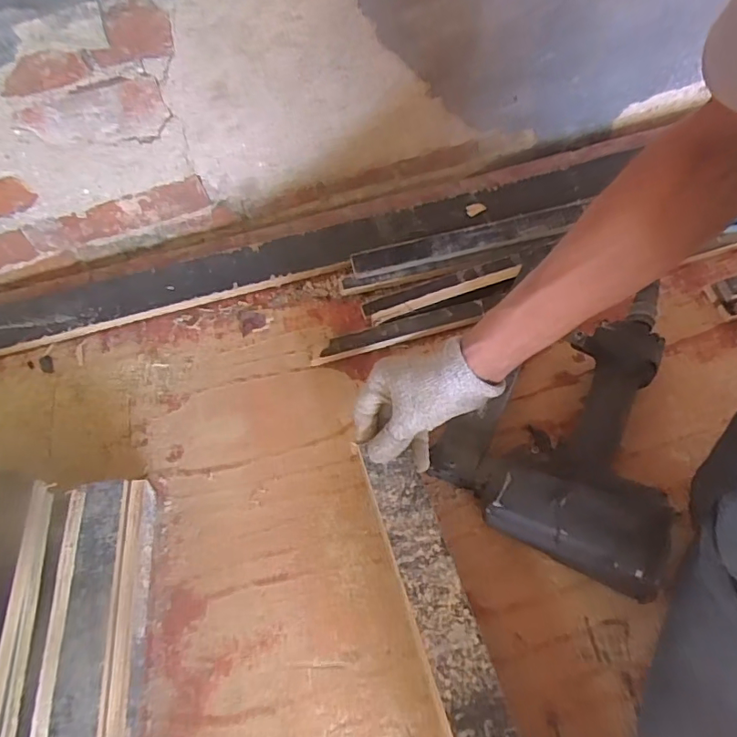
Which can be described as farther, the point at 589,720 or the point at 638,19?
the point at 638,19

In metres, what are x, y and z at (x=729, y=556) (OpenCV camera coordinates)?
(0.275, 0.143, 0.395)

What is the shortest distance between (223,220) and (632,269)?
55.0 cm

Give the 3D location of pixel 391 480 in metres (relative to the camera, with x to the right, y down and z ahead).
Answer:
(0.021, 0.102, 0.476)

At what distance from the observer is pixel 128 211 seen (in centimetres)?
67.3

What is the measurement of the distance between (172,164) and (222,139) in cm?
7.0

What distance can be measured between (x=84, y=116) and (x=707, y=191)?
1.968 ft

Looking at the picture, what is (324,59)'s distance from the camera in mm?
584

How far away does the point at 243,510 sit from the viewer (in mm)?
533

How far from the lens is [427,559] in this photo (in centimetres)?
44.1

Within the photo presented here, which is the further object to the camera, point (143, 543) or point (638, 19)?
point (638, 19)

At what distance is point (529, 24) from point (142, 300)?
59.3 centimetres

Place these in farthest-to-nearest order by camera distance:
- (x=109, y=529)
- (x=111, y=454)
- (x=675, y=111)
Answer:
(x=675, y=111) > (x=111, y=454) > (x=109, y=529)

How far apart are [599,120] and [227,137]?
565 millimetres

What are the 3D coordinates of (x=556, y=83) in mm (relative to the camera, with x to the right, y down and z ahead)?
(262, -396, 721)

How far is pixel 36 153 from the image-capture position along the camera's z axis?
0.579m

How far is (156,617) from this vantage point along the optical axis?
1.584 feet

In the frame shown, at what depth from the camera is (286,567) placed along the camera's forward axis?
19.83 inches

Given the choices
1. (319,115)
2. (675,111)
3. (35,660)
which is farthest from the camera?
(675,111)

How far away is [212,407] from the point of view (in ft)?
1.953

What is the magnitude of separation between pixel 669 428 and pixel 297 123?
1.822 feet

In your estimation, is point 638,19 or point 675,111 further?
point 675,111

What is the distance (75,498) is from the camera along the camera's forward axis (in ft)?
1.555
